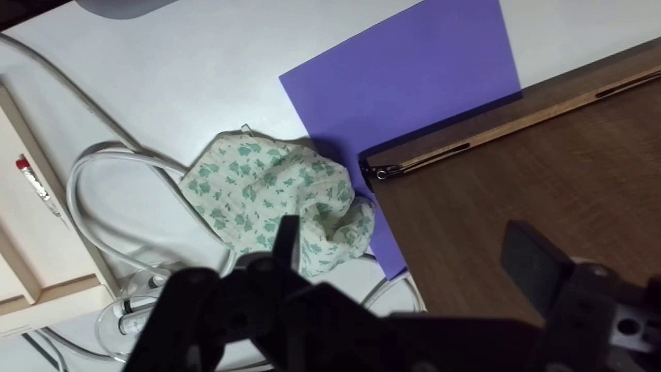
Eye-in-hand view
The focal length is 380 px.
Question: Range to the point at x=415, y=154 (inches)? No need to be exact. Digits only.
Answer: 18

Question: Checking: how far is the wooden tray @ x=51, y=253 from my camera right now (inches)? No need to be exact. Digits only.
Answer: 19

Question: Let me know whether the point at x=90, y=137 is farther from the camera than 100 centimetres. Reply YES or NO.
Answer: NO

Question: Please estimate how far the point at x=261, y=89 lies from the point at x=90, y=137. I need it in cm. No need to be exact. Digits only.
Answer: 20

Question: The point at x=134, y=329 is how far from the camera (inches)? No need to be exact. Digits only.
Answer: 18

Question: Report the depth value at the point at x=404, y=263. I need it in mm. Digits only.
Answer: 555

